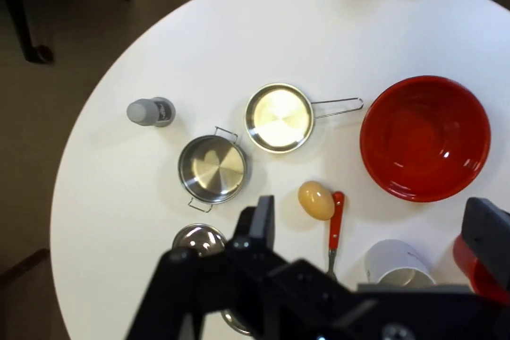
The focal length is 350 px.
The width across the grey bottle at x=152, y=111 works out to 0.037m.
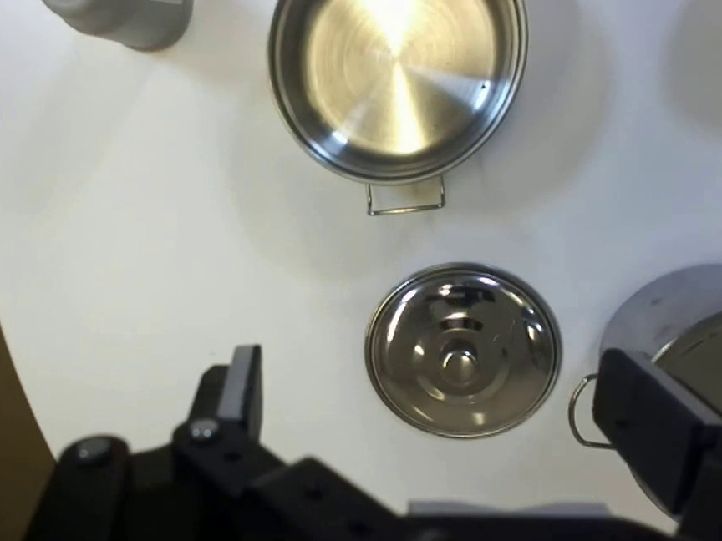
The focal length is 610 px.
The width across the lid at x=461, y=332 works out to 0.094m.
